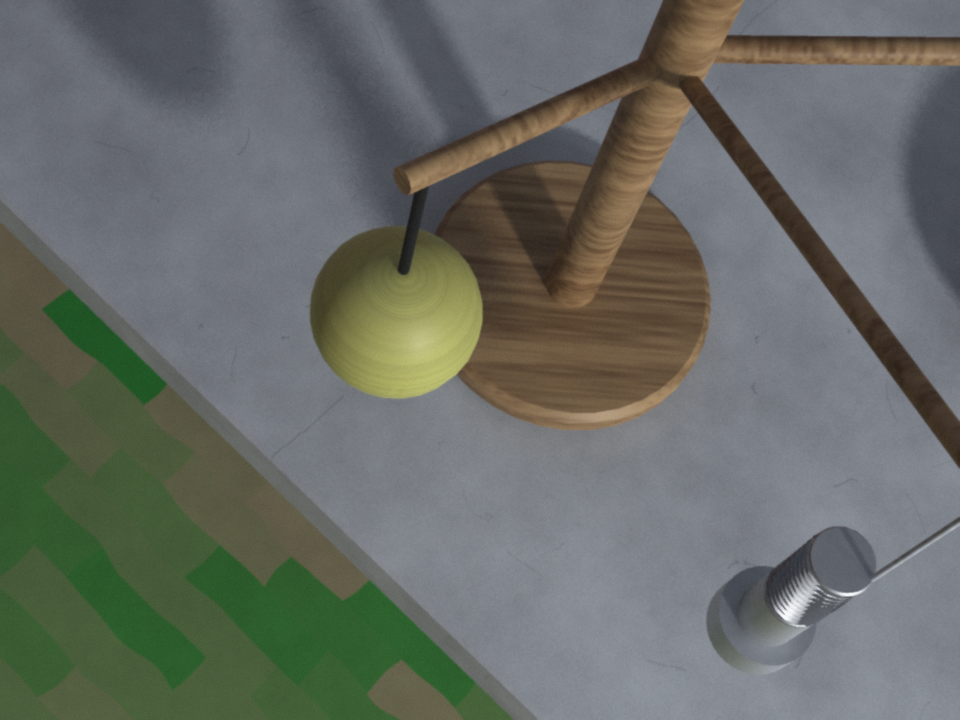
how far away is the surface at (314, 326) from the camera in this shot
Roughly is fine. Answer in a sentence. Along the camera's viewing axis, the surface at (314, 326) is 19 inches out.
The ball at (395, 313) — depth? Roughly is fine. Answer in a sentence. Seen from the camera, the ball at (395, 313) lies at a depth of 18 inches.
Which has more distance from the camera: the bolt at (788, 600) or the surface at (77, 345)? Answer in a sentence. Between the surface at (77, 345) and the bolt at (788, 600), the object deeper in the scene is the surface at (77, 345).
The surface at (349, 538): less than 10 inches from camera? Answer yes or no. No
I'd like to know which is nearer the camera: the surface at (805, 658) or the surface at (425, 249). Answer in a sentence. Of the two, the surface at (805, 658) and the surface at (425, 249), the one nearest the camera is the surface at (425, 249).
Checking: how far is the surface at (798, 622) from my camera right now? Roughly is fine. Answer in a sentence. From the viewpoint of this photo, the surface at (798, 622) is 17 inches away.
